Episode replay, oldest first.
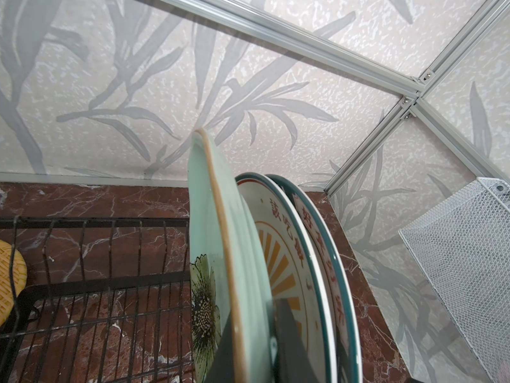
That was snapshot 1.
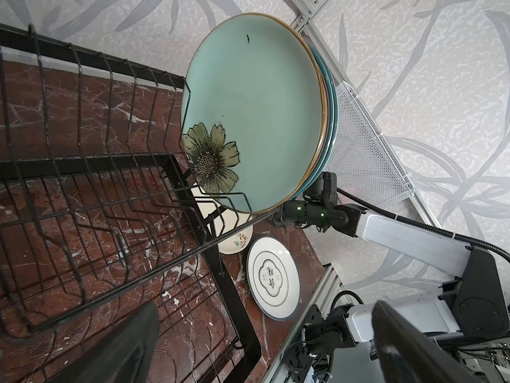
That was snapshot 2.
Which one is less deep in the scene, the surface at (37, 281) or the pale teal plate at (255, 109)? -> The pale teal plate at (255, 109).
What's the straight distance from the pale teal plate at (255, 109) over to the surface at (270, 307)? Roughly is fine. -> Approximately 45 cm.
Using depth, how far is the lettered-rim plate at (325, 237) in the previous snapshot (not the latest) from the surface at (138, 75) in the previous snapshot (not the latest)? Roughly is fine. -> Approximately 42 cm.
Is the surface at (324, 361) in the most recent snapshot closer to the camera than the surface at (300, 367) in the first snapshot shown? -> No.
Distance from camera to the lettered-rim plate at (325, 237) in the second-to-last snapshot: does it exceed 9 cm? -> Yes.
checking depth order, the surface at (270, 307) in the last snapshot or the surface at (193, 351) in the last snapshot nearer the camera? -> The surface at (193, 351) in the last snapshot.
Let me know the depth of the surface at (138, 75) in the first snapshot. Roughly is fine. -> Approximately 39 cm.
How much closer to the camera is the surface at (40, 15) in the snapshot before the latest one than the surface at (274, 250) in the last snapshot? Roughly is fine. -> 32 cm.
